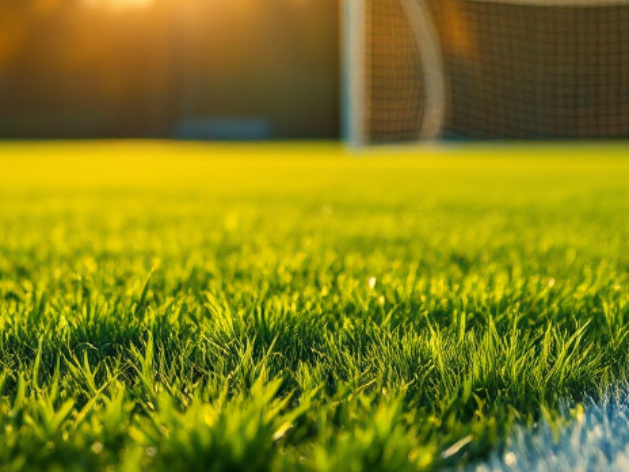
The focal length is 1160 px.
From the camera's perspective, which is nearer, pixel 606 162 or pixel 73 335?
pixel 73 335

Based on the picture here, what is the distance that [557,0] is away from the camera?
70.4 feet

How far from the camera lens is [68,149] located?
25.3 meters

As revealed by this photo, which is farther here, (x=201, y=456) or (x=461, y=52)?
(x=461, y=52)

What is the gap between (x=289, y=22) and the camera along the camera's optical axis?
52.4 m

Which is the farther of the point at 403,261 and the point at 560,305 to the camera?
the point at 403,261

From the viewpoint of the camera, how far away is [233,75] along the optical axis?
52346 mm

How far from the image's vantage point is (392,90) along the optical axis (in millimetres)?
25659

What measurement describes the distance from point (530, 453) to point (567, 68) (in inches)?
1062

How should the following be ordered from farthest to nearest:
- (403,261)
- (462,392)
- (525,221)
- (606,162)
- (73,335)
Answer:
1. (606,162)
2. (525,221)
3. (403,261)
4. (73,335)
5. (462,392)

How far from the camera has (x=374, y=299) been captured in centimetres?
266

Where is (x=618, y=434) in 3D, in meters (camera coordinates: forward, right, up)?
(1.53, 0.40, -0.26)

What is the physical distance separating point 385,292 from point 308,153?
18.4 metres

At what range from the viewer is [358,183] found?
9.20m

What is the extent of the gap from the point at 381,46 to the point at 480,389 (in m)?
23.7

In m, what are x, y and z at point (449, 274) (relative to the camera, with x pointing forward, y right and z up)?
(3.23, 0.38, -0.11)

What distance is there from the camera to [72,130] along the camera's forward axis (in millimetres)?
44330

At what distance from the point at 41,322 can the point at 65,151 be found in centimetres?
2205

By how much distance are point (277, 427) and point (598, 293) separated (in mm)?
1484

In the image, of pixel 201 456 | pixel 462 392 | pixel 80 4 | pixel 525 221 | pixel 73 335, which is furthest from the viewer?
pixel 80 4

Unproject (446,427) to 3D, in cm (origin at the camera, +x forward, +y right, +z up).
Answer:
(158, 18, -26)

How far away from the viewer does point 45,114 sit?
46453 mm

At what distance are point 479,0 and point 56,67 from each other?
2702 cm
